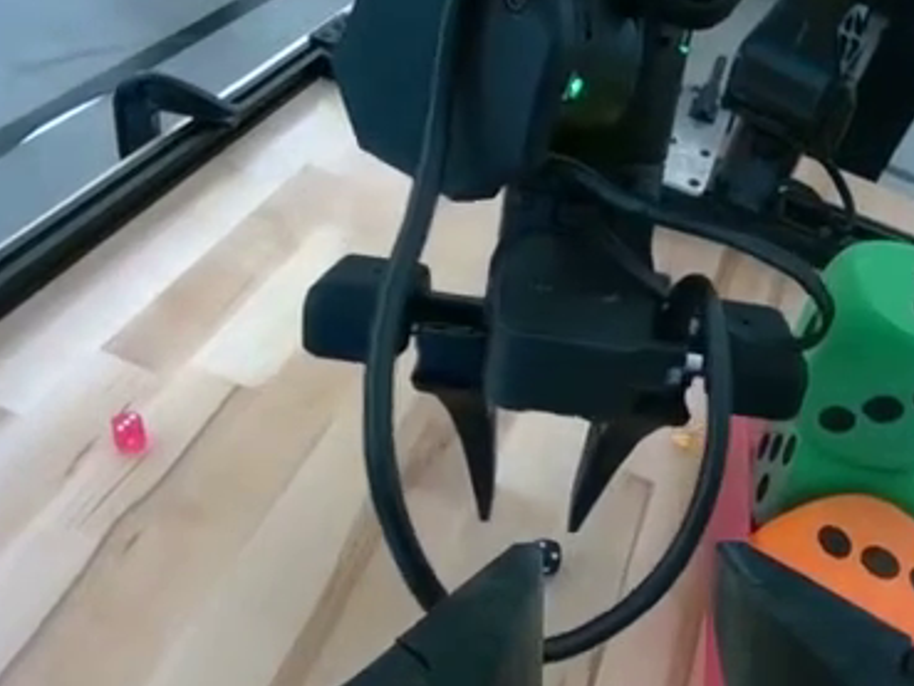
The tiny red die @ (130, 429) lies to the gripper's left.
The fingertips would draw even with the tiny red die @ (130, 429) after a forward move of 27.3 cm.
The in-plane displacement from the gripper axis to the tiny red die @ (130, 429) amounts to 22.4 cm to the left and 7.8 cm down.
